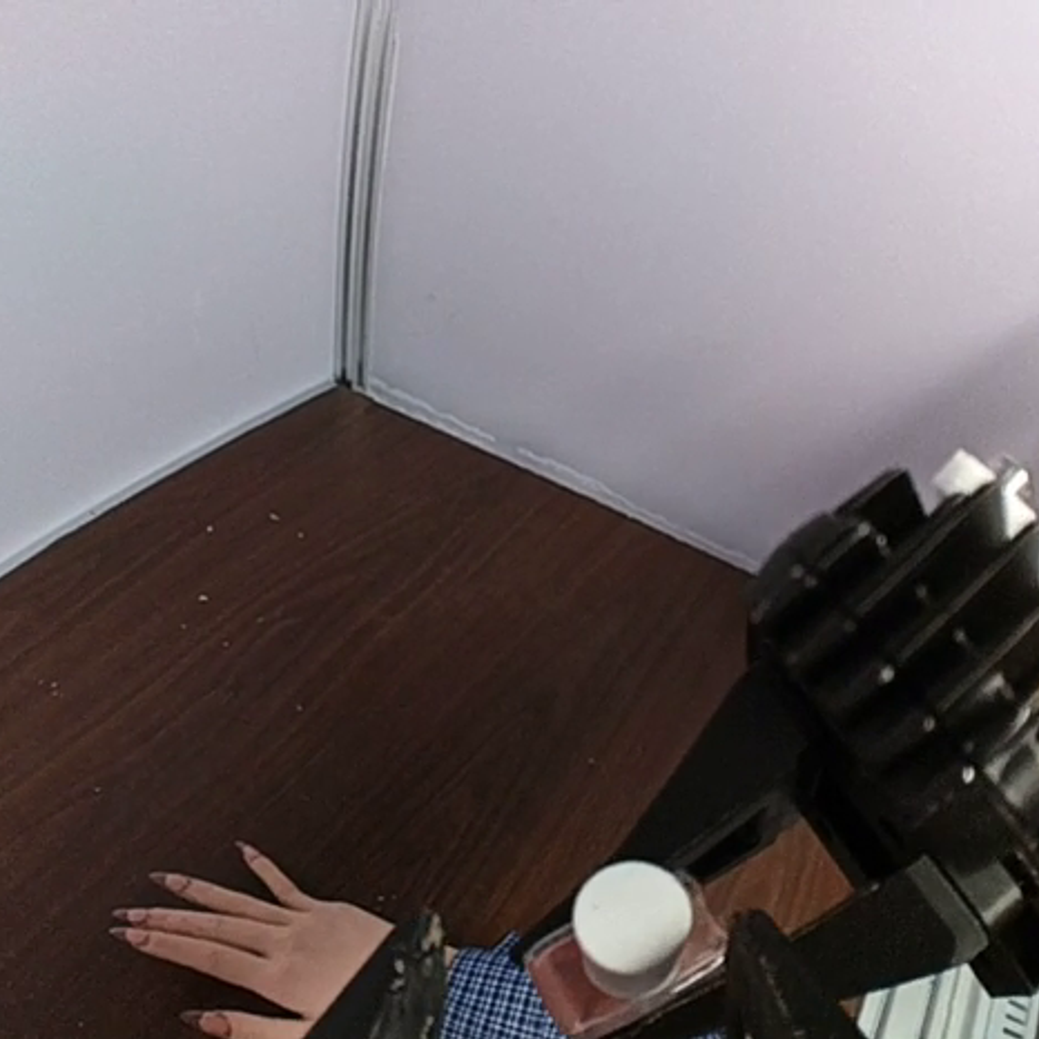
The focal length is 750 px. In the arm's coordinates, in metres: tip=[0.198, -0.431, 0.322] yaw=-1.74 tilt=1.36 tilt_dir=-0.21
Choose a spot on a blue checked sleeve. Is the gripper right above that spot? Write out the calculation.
Blue checked sleeve: pixel (498, 1026)
Spot straight below the gripper: (587, 947)
Offset right in the picture ≈ 0.005 m (as if seen from straight overhead; perspective puts the point's pixel left of the landing spot)
Offset up in the picture ≈ 0.066 m (as if seen from straight overhead; perspective puts the point's pixel below the landing spot)
Picture right, in the arm's axes = (cos(yaw), sin(yaw)) = (cos(-1.74), sin(-1.74)) = (-0.168, -0.986)
Picture up, in the arm's axes = (-sin(yaw), cos(yaw)) = (0.986, -0.168)
Move = offset right · picture right + offset up · picture up = 0.005 · (-0.168, -0.986) + 0.066 · (0.986, -0.168) = (0.064, -0.016) m
Target = tip + move = (0.198, -0.431) + (0.064, -0.016) = (0.262, -0.447) m
Length of the move = √(0.064² + (-0.016)²) = 0.066 m
Lined up (within 0.02 m)? 0.066 ≥ 0.02, so no
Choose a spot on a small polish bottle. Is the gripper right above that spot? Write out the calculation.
Small polish bottle: pixel (641, 942)
Spot straight below the gripper: (587, 947)
Offset right in the picture ≈ 0.007 m
Offset up in the picture ≈ 0.000 m
Picture right, in the arm's axes = (cos(yaw), sin(yaw)) = (cos(-1.74), sin(-1.74)) = (-0.168, -0.986)
Picture up, in the arm's axes = (-sin(yaw), cos(yaw)) = (0.986, -0.168)
Move = offset right · picture right + offset up · picture up = 0.007 · (-0.168, -0.986) + 0.000 · (0.986, -0.168) = (-0.001, -0.007) m
Target = tip + move = (0.198, -0.431) + (-0.001, -0.007) = (0.197, -0.438) m
Length of the move = √((-0.001)² + (-0.007)²) = 0.007 m
Lined up (within 0.02 m)? 0.007 < 0.02, so yes
